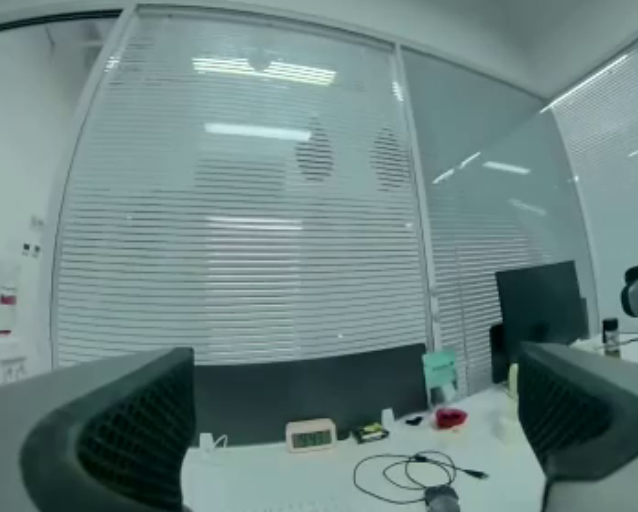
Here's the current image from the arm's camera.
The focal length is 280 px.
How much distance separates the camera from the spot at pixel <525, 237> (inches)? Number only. 45.9
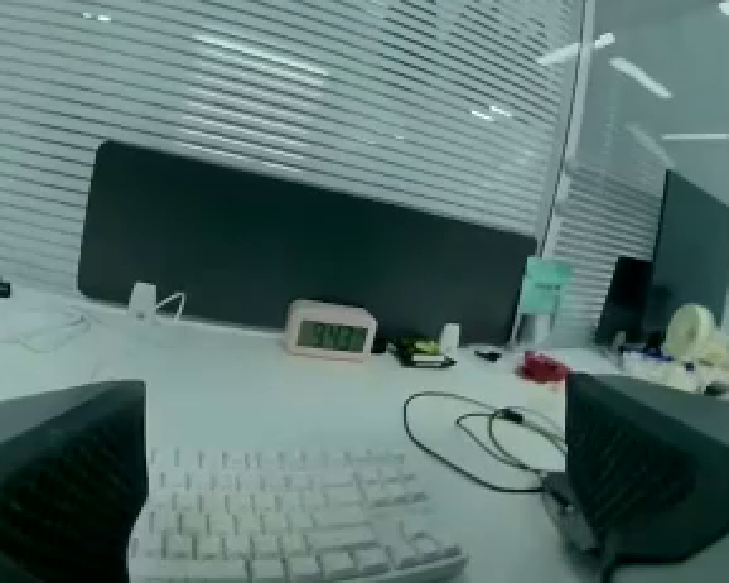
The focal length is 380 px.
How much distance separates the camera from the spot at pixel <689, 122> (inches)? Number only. 37.0
